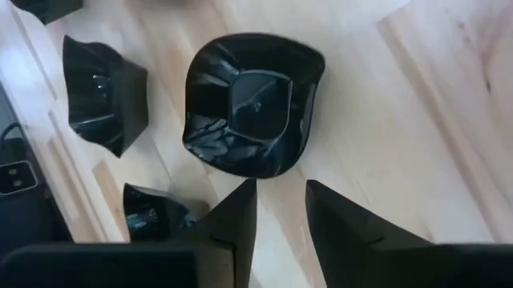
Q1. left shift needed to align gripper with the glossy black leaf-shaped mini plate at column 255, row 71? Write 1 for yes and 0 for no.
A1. 1

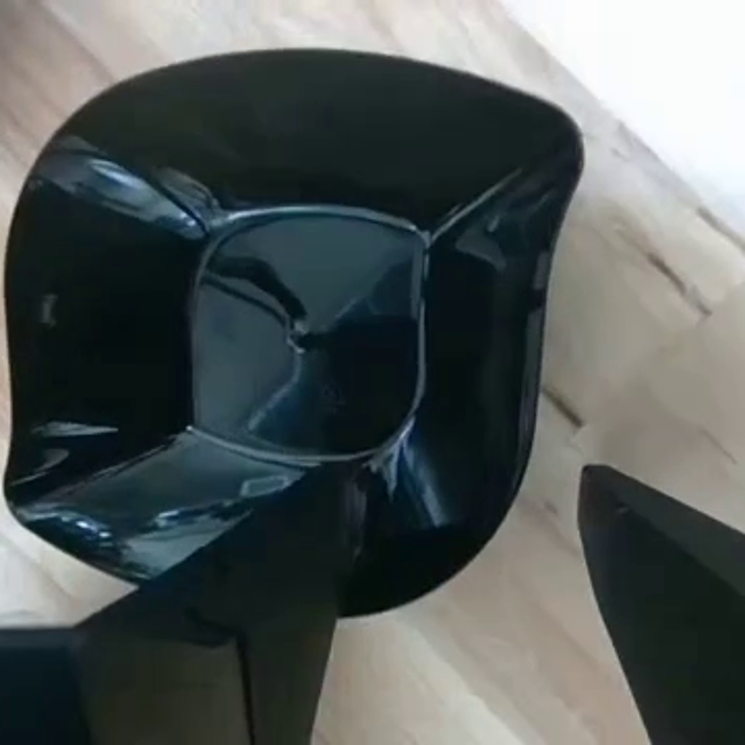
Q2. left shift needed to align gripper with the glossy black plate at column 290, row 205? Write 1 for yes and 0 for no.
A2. 1

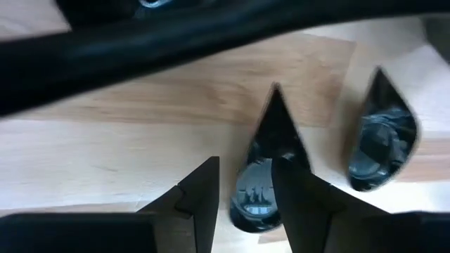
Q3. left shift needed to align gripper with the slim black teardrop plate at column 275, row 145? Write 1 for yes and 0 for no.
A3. 0

